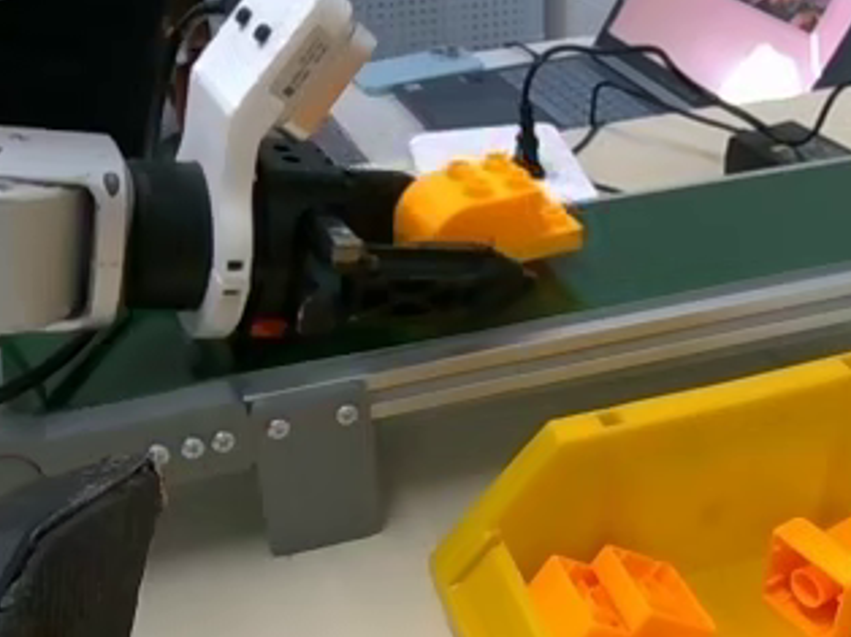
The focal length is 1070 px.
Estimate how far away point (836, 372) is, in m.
0.34
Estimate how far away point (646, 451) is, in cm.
33.0
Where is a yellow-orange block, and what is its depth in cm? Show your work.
Position in the image: (494, 204)
Edge pixels: (407, 192), (573, 217)
Apparent size = √((573 − 407)² + (217 − 192)²) = 168 px
Actual size ≈ 6.1 cm
Depth = focal length × actual size ÷ apparent size = 1070 × 6.1 ÷ 168 = 38.9 cm
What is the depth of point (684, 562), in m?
0.36
